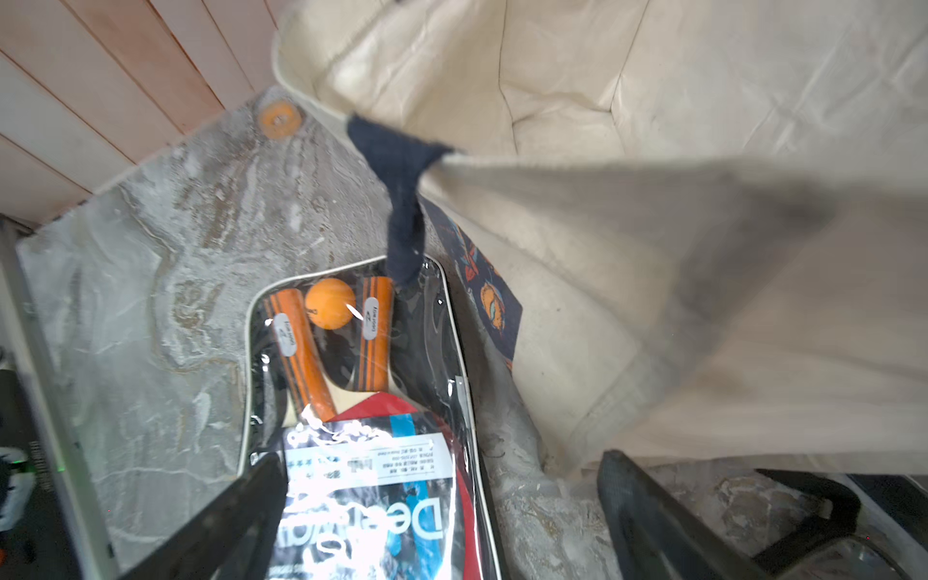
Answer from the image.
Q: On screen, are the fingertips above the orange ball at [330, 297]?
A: no
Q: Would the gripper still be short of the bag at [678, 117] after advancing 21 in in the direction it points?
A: no
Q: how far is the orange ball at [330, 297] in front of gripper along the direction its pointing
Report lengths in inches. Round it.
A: ~7 in
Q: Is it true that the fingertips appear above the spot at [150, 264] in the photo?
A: no
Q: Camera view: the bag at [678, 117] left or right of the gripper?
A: right
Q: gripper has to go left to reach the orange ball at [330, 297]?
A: yes
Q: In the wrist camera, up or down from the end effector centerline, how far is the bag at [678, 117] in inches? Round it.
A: 3 in up
